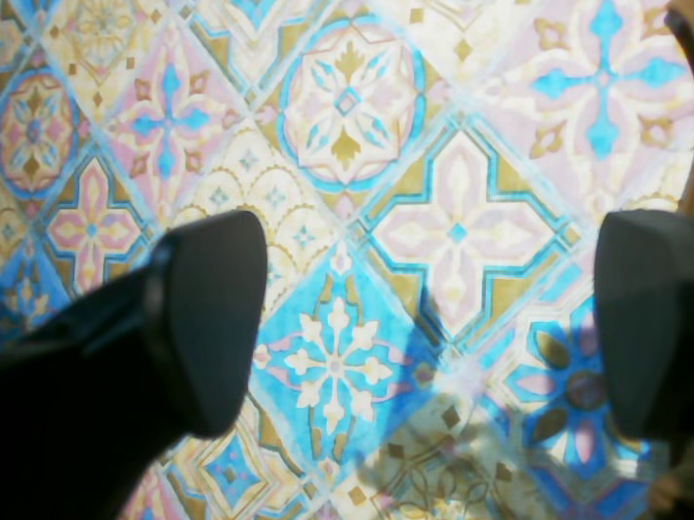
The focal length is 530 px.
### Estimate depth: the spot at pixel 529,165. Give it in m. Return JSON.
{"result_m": 0.230}

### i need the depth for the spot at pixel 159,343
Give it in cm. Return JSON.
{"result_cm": 7.7}

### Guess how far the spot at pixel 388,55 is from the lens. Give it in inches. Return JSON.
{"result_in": 10.8}

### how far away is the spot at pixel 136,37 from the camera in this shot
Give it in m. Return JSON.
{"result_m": 0.381}

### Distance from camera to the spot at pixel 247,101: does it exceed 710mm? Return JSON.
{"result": false}

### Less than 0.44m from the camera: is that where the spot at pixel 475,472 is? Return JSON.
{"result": true}

